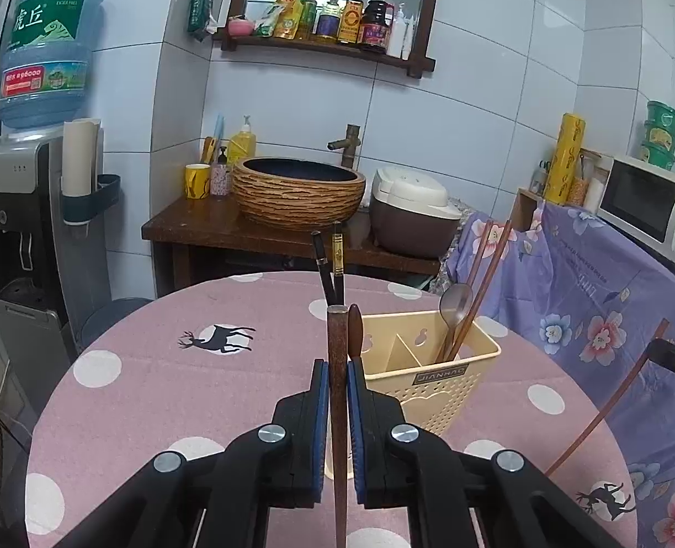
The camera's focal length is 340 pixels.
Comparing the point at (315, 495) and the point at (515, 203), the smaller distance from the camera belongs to the point at (315, 495).
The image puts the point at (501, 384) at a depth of 0.453 m.
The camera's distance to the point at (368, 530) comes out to 0.240 m.
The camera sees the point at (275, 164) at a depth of 1.040 m.
